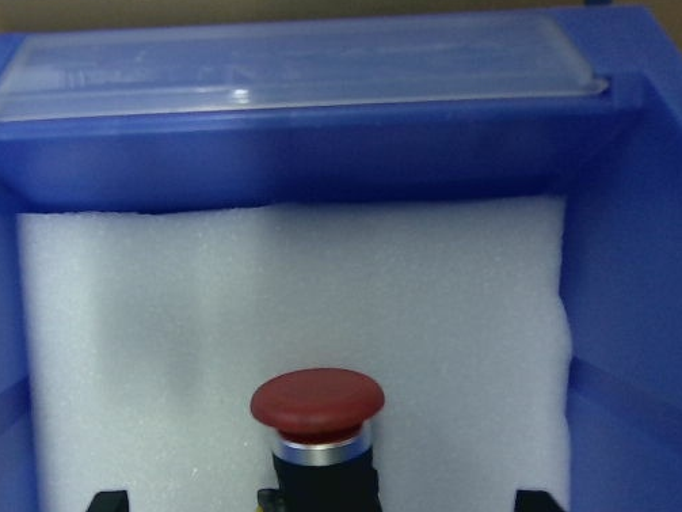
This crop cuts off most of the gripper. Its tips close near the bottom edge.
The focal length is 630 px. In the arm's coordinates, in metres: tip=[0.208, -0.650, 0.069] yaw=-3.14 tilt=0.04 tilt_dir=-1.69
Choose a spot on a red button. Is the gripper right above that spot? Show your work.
Red button: at (316, 406)
Going straight down, the gripper lands at: (324, 482)
Offset right in the picture ≈ -0.002 m
Offset up in the picture ≈ 0.022 m
Picture right, in the arm's axes = (cos(yaw), sin(yaw)) = (cos(-3.14), sin(-3.14)) = (-1.000, -0.002)
Picture up, in the arm's axes = (-sin(yaw), cos(yaw)) = (0.002, -1.000)
Move = offset right × picture right + offset up × picture up = -0.002 × (-1.000, -0.002) + 0.022 × (0.002, -1.000) = (0.002, -0.022) m
Goal = tip + move = (0.208, -0.650) + (0.002, -0.022) = (0.210, -0.672) m
Length of the move = √(0.002² + (-0.022)²) = 0.022 m
Lined up (within 0.02 m)? 0.022 ≥ 0.02, so no
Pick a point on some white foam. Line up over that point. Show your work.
White foam: at (162, 315)
Going straight down, the gripper lands at: (324, 482)
Offset right in the picture ≈ -0.049 m
Offset up in the picture ≈ 0.043 m
Picture right, in the arm's axes = (cos(yaw), sin(yaw)) = (cos(-3.14), sin(-3.14)) = (-1.000, -0.002)
Picture up, in the arm's axes = (-sin(yaw), cos(yaw)) = (0.002, -1.000)
Move = offset right × picture right + offset up × picture up = -0.049 × (-1.000, -0.002) + 0.043 × (0.002, -1.000) = (0.049, -0.043) m
Goal = tip + move = (0.208, -0.650) + (0.049, -0.043) = (0.257, -0.693) m
Length of the move = √(0.049² + (-0.043)²) = 0.065 m
Lined up before moving (within 0.02 m)? 0.065 ≥ 0.02, so no
